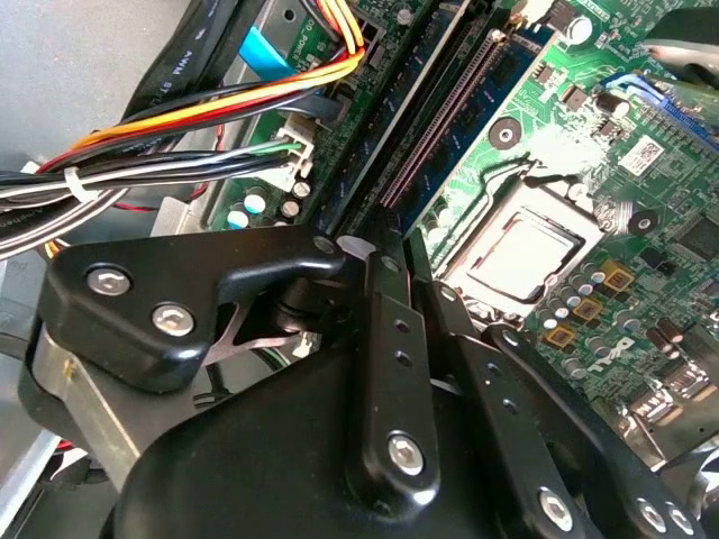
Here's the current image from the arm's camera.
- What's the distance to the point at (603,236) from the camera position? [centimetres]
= 18.5
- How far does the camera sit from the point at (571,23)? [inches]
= 5.5
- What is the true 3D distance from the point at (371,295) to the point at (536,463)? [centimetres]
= 4.8
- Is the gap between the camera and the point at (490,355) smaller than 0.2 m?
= yes
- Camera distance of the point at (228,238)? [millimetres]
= 100
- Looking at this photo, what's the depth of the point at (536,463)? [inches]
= 3.0
